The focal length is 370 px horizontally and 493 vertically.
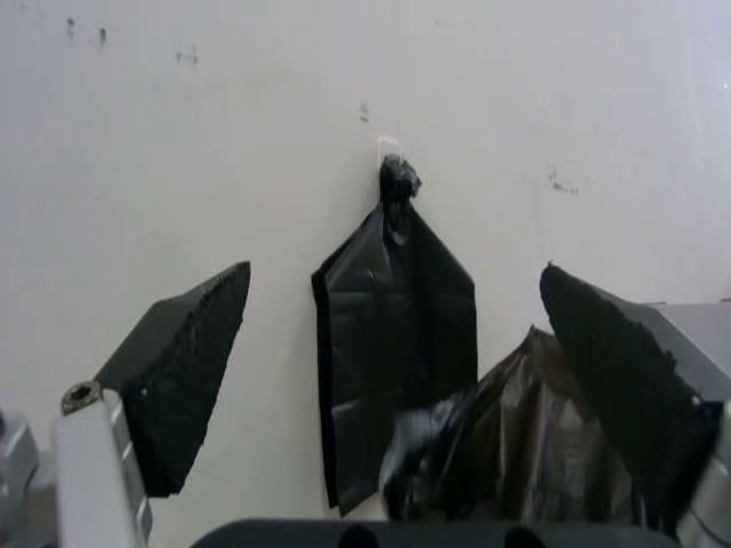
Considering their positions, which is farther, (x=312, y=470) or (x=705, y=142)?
(x=705, y=142)

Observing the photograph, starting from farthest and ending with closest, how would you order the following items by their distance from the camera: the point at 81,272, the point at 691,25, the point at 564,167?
the point at 691,25, the point at 564,167, the point at 81,272

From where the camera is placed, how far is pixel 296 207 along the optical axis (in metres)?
0.583

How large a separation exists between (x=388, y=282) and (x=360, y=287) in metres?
0.058

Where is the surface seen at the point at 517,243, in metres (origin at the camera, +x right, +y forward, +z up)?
(0.362, 0.854, 0.059)

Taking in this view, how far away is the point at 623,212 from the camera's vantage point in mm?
1121

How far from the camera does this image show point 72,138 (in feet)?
1.454

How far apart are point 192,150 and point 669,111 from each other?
162.9 cm

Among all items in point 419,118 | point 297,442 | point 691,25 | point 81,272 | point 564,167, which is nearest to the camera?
point 81,272

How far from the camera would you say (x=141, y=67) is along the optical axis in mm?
486

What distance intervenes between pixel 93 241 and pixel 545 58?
3.425ft

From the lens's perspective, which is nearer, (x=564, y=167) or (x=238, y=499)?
(x=238, y=499)

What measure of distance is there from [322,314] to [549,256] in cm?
62.9

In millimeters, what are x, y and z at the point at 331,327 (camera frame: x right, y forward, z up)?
(-44, 554, -55)

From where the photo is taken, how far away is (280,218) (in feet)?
1.866

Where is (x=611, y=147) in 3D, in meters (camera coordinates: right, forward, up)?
(0.759, 1.112, 0.296)

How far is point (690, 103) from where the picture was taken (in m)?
1.439

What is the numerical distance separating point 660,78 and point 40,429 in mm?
1826

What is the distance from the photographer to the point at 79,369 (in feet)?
1.412

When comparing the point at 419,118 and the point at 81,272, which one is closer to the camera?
the point at 81,272

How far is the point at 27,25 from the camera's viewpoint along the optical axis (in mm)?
429

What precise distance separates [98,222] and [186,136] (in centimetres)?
13.7

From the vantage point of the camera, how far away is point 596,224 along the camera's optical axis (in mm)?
1040
